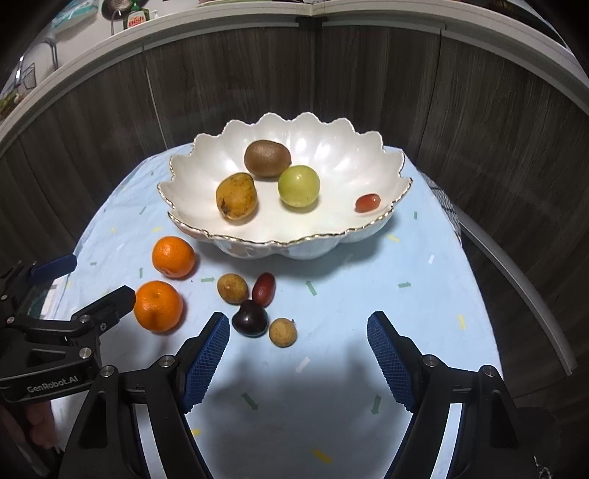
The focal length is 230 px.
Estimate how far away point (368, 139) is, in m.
0.276
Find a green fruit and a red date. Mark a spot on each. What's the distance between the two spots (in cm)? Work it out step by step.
Green fruit: pixel (299, 183), depth ≈ 23.1 cm
Red date: pixel (367, 203), depth ≈ 23.5 cm
Offset across the image ≈ 7.6 cm
Depth offset = 23.5 − 23.1 = 0.4 cm
Total distance = √(offset across the image² + depth offset²) = √(7.6² + 0.4²) = 7.6 cm
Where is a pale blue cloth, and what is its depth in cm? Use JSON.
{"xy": [320, 408], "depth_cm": 13.6}
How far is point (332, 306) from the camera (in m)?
0.191
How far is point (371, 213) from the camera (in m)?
0.227
